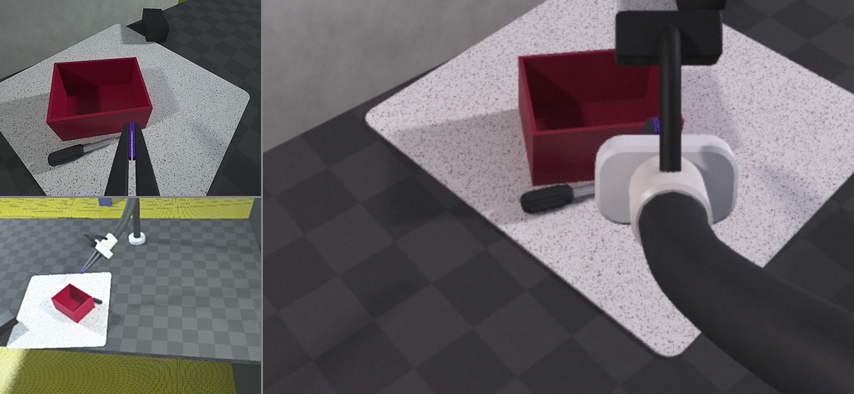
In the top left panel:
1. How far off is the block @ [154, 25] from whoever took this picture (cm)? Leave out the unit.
39.5
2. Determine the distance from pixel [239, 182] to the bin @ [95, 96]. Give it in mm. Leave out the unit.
283
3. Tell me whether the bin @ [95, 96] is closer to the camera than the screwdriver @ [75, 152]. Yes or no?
no
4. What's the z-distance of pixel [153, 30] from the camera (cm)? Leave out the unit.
39.7
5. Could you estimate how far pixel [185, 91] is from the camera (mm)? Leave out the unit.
327
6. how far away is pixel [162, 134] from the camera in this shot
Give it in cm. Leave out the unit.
26.5
